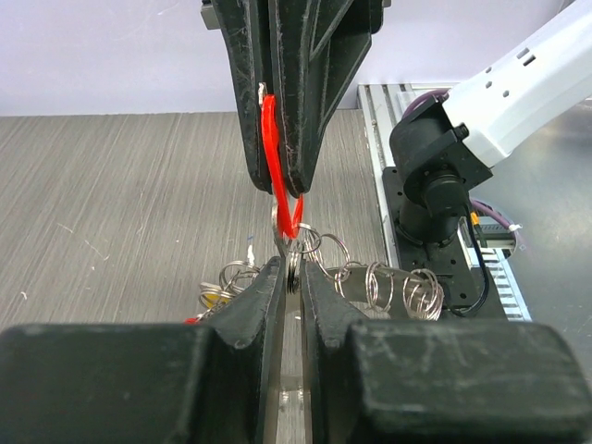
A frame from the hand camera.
Question: For this image, determine the depth of point (300, 69). Answer in cm.
Answer: I'd estimate 9.8 centimeters.

Question: Find the distance between point (532, 175) and the camera. Answer in cm.
Answer: Point (532, 175) sits about 47.2 centimeters away.

Question: How far away from the viewer does point (436, 423) sit, in cm?
Answer: It's roughly 2.9 centimeters from the lens.

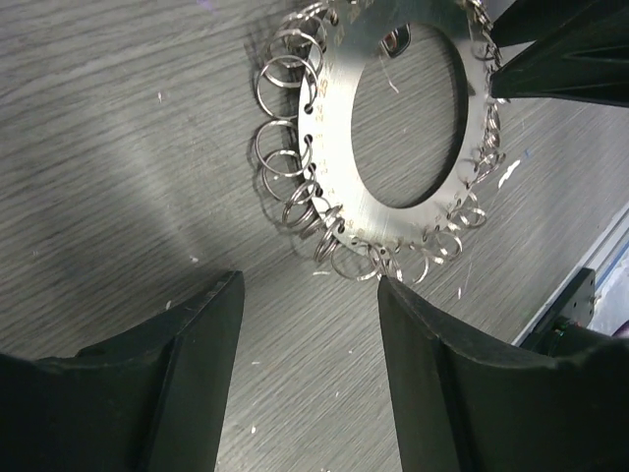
Question: For this image, determine the depth of point (370, 202). Answer in cm.
Answer: I'd estimate 18.3 centimeters.

Question: Find the distance between point (451, 134) and the camera. Answer in cm.
Answer: Point (451, 134) sits about 21.9 centimeters away.

Question: How far away from the viewer does point (311, 144) sit, in cm?
Answer: It's roughly 15.3 centimeters from the lens.

